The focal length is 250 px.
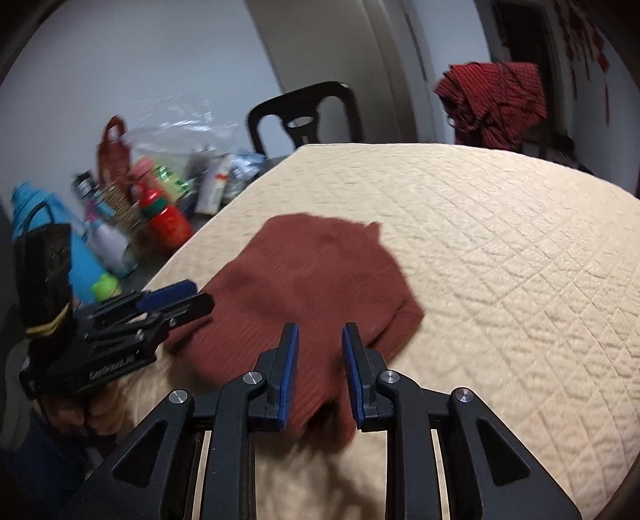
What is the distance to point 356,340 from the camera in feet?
0.35

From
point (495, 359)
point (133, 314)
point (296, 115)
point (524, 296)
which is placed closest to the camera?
point (495, 359)

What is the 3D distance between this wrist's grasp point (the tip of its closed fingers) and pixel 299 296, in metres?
0.06

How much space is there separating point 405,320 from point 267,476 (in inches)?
5.88

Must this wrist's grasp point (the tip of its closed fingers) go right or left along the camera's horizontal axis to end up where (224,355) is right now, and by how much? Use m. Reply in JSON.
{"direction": "left", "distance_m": 0.069}

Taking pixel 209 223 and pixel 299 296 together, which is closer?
pixel 299 296

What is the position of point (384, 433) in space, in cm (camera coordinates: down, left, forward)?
(10.5, -4.2, 12.6)

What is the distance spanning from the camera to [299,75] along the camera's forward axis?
2.948 ft

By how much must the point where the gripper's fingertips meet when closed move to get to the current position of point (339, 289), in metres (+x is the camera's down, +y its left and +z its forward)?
(-0.021, -0.014, 0.046)

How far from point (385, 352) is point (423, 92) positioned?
51.39 inches

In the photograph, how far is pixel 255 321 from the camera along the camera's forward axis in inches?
7.02

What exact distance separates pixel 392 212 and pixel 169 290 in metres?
0.26

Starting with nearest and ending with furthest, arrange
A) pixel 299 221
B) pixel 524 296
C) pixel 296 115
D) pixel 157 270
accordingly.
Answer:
pixel 524 296 → pixel 299 221 → pixel 157 270 → pixel 296 115

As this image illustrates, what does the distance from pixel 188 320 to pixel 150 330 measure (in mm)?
34

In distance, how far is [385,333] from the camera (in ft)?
0.52

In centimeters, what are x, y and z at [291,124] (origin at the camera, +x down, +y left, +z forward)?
(-49.7, 9.2, 74.5)

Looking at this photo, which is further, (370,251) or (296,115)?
(296,115)

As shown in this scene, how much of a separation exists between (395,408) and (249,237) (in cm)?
32.4

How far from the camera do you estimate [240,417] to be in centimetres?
6.1

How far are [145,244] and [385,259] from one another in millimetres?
491

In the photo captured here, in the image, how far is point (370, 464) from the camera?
11.3cm

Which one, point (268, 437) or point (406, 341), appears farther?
point (406, 341)

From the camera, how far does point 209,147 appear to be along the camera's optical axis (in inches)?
18.33

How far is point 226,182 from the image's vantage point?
494 mm

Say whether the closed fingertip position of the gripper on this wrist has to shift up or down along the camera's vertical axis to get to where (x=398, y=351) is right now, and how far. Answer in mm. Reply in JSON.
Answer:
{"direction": "down", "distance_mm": 24}

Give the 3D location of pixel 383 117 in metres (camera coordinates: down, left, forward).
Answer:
(-0.637, -0.274, 0.872)

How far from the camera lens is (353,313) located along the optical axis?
16.0 centimetres
